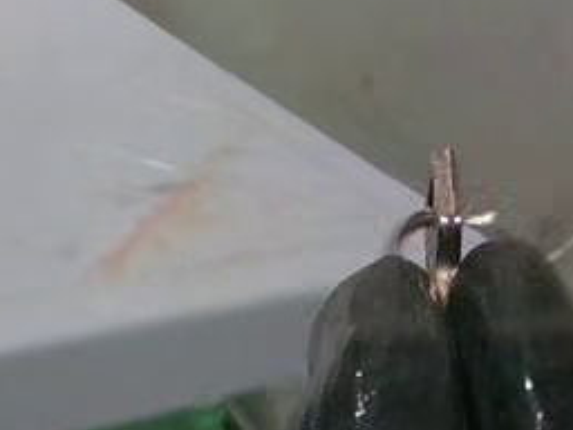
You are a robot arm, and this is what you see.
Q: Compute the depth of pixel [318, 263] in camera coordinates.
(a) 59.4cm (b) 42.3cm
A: b
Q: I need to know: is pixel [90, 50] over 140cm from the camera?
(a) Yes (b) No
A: b
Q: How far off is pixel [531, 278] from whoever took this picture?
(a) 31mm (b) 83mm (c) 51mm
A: b
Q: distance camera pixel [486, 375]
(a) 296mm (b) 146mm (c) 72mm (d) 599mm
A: c
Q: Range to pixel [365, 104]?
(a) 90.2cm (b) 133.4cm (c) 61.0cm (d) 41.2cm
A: a
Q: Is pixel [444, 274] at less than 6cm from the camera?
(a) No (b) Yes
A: a
